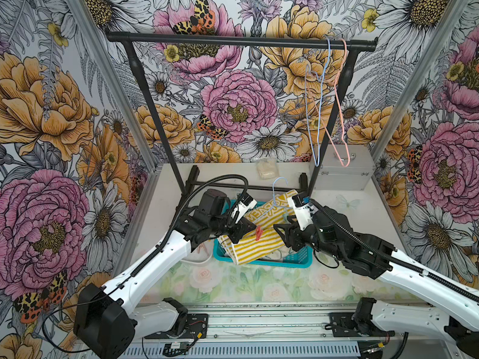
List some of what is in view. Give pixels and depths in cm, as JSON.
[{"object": "clear plastic bag", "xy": [267, 168], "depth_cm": 119.6}]
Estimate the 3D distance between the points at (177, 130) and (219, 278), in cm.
70.9
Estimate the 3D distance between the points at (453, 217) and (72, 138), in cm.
126.5
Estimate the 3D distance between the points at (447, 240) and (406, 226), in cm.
20.5
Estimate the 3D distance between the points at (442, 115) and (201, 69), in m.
0.901
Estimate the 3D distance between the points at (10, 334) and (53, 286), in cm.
12.6
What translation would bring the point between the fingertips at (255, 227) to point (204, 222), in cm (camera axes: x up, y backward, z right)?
4.0, 15.8, -13.5
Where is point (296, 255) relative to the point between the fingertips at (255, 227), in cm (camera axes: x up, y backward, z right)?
-13.8, -14.4, 16.5
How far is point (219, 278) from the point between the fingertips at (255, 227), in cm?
26.5
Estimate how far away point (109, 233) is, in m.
0.906
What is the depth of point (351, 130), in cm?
111.9
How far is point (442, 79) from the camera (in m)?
0.806
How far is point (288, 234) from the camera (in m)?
0.594
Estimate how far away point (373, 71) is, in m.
0.907
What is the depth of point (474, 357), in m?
0.449
